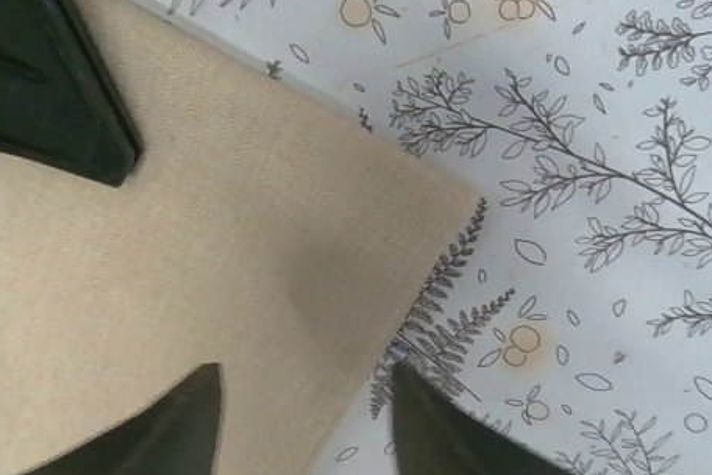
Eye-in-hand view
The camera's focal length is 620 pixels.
**Question:** So is the cloth seen at 5,303 left of the fingers, or right of them?
**Answer:** It's left for the cloth seen at 5,303.

**Question:** Would a 10 cm advance of the TCP along its approach vector fall short of the cloth seen at 5,303?
**Answer:** no

